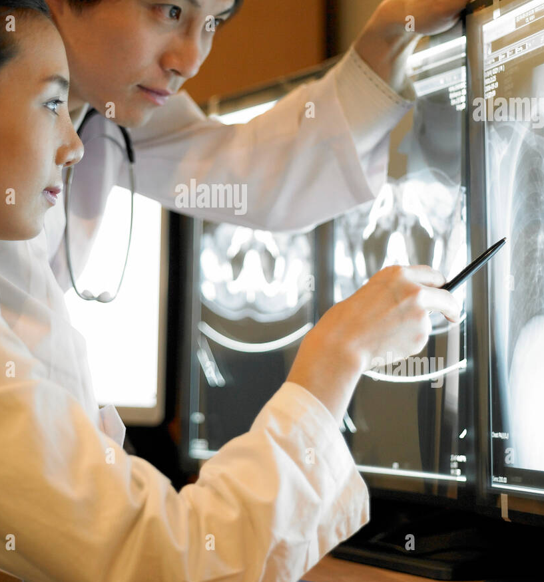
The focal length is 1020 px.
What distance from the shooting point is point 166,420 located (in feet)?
6.14

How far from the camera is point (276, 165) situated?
1.46m

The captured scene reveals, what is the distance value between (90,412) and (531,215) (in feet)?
1.61

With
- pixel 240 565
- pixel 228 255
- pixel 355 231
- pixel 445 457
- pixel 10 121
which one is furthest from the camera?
pixel 228 255

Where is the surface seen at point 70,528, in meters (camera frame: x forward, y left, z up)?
(0.70, 0.14, -0.16)

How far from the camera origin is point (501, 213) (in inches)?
40.9

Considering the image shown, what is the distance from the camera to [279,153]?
4.78ft

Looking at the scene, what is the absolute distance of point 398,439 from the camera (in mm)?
1235

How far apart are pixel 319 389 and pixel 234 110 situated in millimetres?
881

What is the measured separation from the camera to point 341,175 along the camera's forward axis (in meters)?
1.36

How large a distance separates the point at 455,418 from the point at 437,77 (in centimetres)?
39

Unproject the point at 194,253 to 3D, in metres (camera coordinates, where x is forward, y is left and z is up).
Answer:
(1.66, 0.13, 0.06)

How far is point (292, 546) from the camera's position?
29.9 inches

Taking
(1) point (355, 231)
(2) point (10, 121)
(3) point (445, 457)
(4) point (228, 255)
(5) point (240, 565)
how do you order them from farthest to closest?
(4) point (228, 255) → (1) point (355, 231) → (3) point (445, 457) → (2) point (10, 121) → (5) point (240, 565)

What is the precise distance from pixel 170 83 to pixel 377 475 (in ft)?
1.82

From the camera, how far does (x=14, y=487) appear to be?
70cm

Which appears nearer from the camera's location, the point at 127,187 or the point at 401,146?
the point at 401,146

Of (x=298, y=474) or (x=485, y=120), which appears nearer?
(x=298, y=474)

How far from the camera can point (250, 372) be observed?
154cm

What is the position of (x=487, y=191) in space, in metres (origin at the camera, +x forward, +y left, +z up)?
(1.06, -0.22, 0.10)

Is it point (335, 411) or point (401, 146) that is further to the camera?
point (401, 146)

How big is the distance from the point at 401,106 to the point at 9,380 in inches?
28.2

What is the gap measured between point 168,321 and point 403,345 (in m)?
0.97
